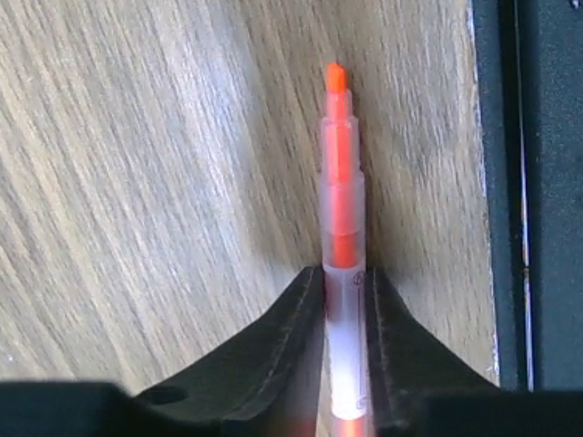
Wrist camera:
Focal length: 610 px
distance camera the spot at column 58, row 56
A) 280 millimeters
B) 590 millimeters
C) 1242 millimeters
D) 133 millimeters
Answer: D
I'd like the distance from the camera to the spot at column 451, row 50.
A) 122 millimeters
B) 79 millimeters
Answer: A
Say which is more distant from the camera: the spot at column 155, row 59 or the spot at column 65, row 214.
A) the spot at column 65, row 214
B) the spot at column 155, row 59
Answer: A
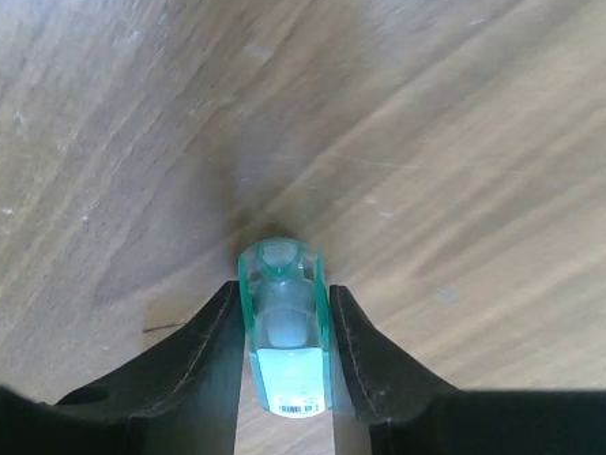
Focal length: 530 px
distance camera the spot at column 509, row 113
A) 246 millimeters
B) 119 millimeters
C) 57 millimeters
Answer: B
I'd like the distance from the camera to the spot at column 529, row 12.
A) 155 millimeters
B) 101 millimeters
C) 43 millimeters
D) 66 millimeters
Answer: B
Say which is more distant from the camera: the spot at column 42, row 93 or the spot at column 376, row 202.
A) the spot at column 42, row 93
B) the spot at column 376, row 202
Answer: B
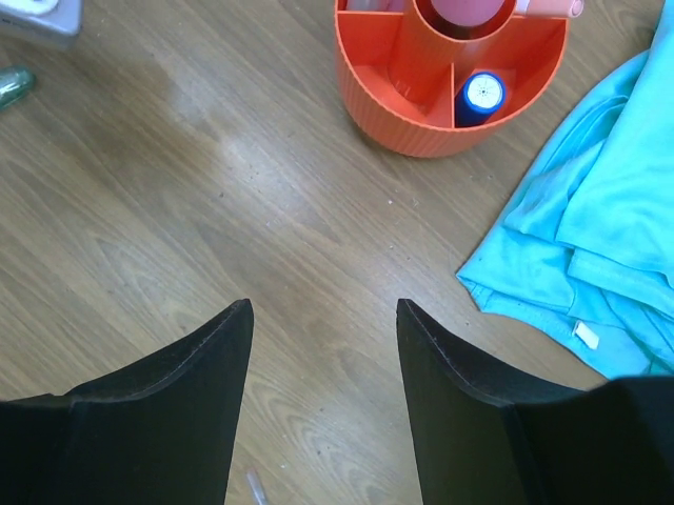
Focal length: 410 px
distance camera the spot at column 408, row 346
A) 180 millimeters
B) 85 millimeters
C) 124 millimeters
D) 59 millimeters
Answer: C
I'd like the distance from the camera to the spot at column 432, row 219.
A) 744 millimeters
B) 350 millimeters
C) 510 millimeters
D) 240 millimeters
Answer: B
